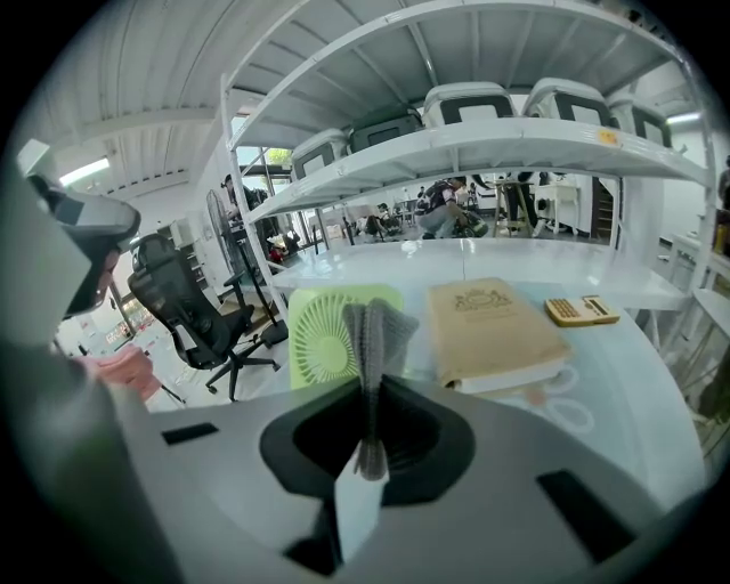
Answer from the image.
### how far between the green fan near column 325, row 338 and the spot near column 372, row 338
I need it in centimetres. Answer in a sentence.
The distance of the green fan near column 325, row 338 from the spot near column 372, row 338 is about 8.2 centimeters.

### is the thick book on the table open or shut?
shut

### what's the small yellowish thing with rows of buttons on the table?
It's a calculator.

### depth check: the spot near column 372, row 338 vs point column 364, row 246, which is farther
Answer in a sentence.
Of the spot near column 372, row 338 and point column 364, row 246, the more distant from the viewpoint is point column 364, row 246.

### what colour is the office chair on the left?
black

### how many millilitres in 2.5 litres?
2500 ml

